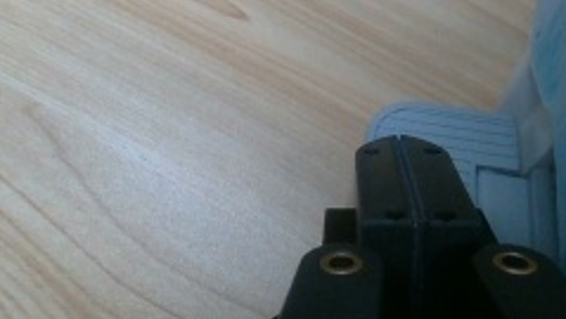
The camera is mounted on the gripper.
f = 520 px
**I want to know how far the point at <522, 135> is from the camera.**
10.4 cm

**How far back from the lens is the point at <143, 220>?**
12.1 cm

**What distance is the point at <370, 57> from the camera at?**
15.3 cm

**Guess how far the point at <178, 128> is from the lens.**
13.4 cm

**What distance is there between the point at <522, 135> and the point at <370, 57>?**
6.0 cm

